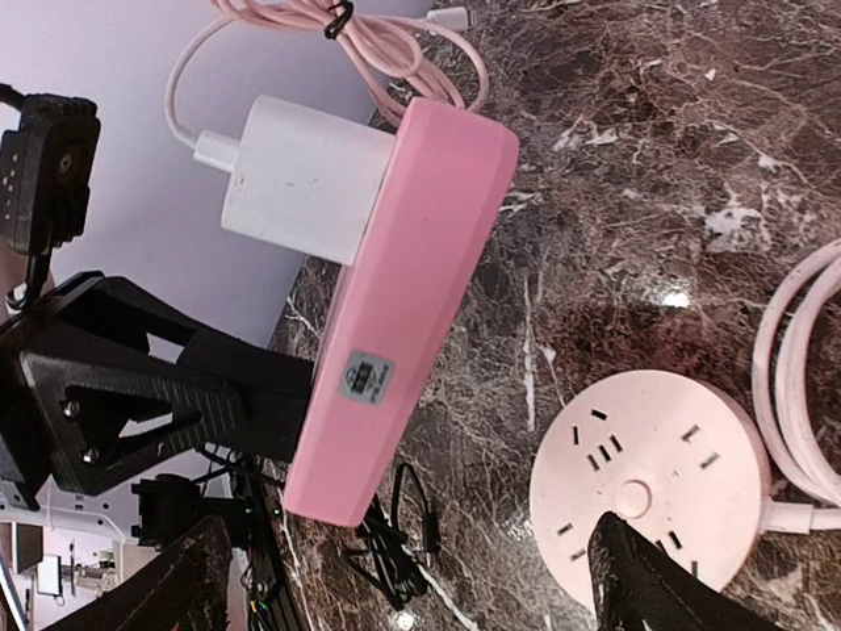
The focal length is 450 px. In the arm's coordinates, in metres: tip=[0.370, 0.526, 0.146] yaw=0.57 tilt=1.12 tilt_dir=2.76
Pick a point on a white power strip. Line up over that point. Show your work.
White power strip: pixel (655, 447)
Where the gripper would land: (636, 502)
Gap right in the image ≈ 0.021 m
Gap up in the image ≈ 0.022 m
Image right, in the arm's axes = (cos(yaw), sin(yaw)) = (cos(0.57), sin(0.57)) = (0.842, 0.540)
Image up, in the arm's axes = (-sin(yaw), cos(yaw)) = (-0.540, 0.842)
Move = gap right · image right + gap up · image up = 0.021 · (0.842, 0.540) + 0.022 · (-0.540, 0.842) = (0.006, 0.030) m
New position = tip + move = (0.370, 0.526) + (0.006, 0.030) = (0.376, 0.556) m
Length of the move = √(0.006² + 0.030²) = 0.031 m
Lined up before moving (within 0.02 m)? 0.031 ≥ 0.02, so no
